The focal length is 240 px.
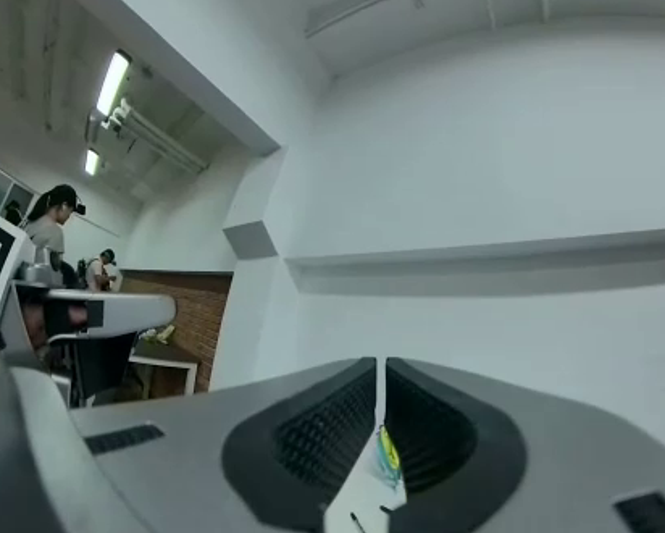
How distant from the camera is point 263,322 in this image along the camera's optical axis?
49.90 inches

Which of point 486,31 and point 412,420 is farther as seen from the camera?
point 486,31

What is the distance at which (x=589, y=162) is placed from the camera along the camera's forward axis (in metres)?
0.560

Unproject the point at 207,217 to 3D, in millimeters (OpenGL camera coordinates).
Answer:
(-1305, 477, -2429)

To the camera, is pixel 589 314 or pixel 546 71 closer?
pixel 589 314

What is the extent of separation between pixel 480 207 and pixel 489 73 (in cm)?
95.6

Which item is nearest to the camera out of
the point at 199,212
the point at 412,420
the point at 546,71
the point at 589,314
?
the point at 412,420

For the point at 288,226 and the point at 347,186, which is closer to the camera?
the point at 347,186

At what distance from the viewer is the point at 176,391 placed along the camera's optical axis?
1968 mm

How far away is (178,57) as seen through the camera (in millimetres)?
905

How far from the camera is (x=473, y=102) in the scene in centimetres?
96.3

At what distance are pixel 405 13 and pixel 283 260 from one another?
1.982 meters

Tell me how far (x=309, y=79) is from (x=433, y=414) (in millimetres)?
2248

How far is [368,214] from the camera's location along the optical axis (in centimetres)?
112.6

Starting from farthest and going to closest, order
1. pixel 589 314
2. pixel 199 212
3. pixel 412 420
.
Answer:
pixel 199 212 → pixel 589 314 → pixel 412 420

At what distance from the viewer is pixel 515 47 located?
0.883 m

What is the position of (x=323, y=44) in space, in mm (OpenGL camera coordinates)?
(-160, 1866, -1601)

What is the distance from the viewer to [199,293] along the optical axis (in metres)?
2.293

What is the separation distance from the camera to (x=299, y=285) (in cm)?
144.4

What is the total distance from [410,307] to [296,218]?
0.829 m

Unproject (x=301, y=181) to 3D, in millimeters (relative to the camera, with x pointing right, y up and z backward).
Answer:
(-208, 524, -1481)

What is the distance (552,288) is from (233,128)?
6.249 feet

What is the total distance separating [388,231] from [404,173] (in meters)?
0.318
